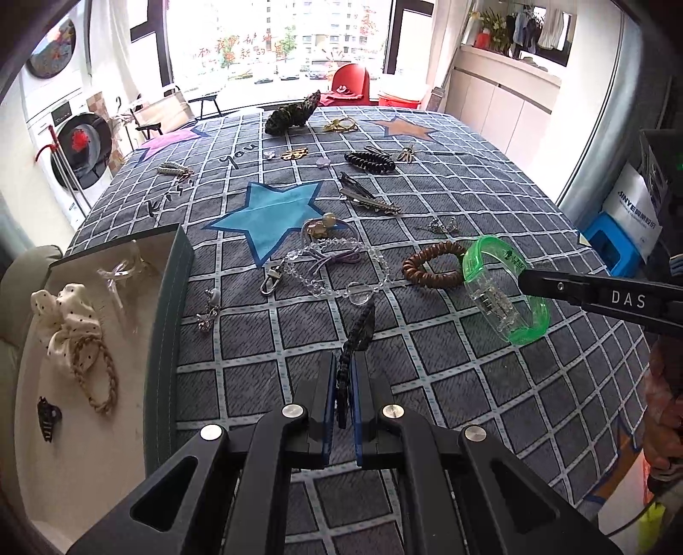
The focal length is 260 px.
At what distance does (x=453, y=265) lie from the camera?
0.722 ft

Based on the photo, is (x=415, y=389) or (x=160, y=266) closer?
(x=415, y=389)

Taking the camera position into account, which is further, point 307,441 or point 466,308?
point 466,308

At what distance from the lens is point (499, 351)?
0.17m

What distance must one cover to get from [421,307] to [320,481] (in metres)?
0.14

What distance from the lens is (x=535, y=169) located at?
39.69 inches

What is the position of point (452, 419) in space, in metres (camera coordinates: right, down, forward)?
(0.069, 0.081, 0.145)

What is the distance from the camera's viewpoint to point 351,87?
1402 mm

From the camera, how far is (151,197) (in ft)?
0.87

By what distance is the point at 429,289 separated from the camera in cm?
20.3

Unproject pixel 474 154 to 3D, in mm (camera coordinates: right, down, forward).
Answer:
(233, -246, 384)

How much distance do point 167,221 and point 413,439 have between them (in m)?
0.30

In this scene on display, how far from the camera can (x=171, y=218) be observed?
24.2 cm

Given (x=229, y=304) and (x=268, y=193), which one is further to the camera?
(x=268, y=193)

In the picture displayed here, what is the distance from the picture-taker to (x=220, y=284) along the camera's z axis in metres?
0.20

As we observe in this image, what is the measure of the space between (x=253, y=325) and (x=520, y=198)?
0.39 metres

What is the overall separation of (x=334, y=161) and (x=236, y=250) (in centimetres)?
18.8

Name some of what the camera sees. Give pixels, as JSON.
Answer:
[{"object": "black hair clip", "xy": [361, 326]}]
